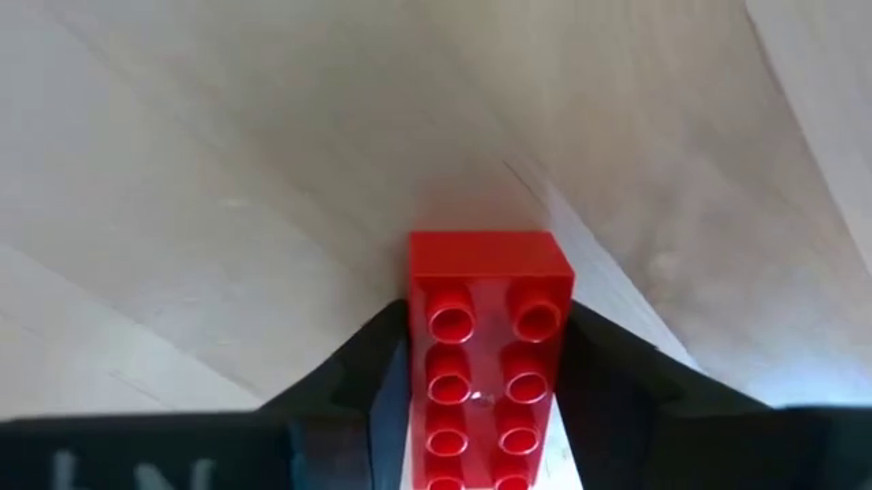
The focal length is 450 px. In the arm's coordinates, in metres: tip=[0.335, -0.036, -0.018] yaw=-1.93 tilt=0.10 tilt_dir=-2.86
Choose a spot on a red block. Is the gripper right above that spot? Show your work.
Red block: pixel (492, 278)
Where the gripper would land: (477, 317)
Offset right in the image ~ -0.001 m
Offset up in the image ~ 0.022 m
Image right, in the arm's axes = (cos(yaw), sin(yaw)) = (cos(-1.93), sin(-1.93)) = (-0.352, -0.936)
Image up, in the arm's axes = (-sin(yaw), cos(yaw)) = (0.936, -0.352)
Move = offset right * image right + offset up * image up = -0.001 * (-0.352, -0.936) + 0.022 * (0.936, -0.352) = (0.021, -0.007) m
New position = tip + move = (0.335, -0.036) + (0.021, -0.007) = (0.356, -0.043) m
Distance to move = sqrt(0.021**2 + (-0.007)**2) = 0.022 m
Lined up (within 0.02 m)? 0.022 >= 0.02, so no
